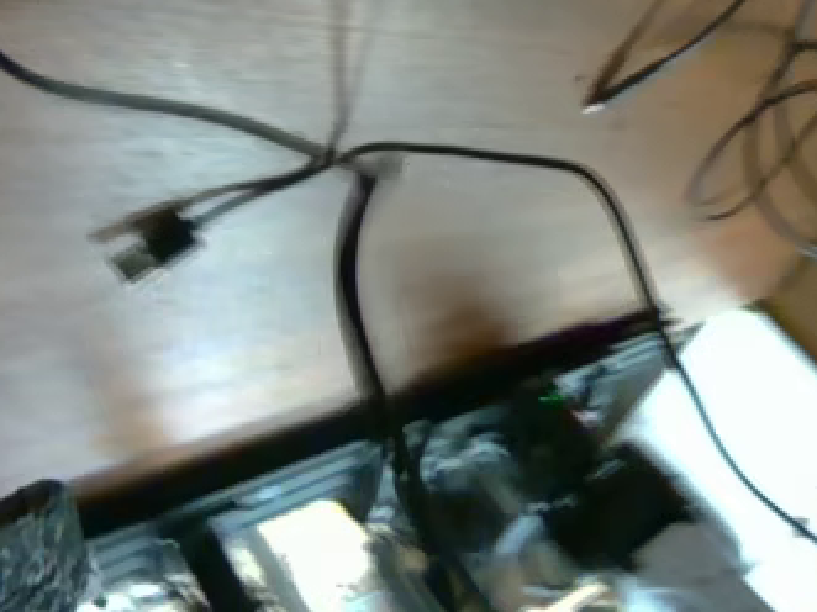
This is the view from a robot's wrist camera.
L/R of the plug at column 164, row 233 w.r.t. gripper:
Left.
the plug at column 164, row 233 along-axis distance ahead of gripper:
18 centimeters.
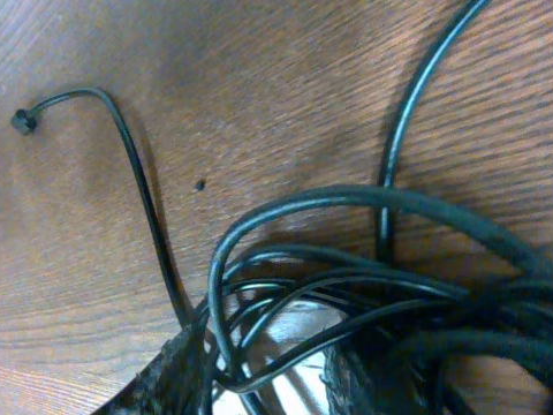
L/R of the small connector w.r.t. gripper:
Left.
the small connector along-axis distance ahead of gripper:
13 centimeters.
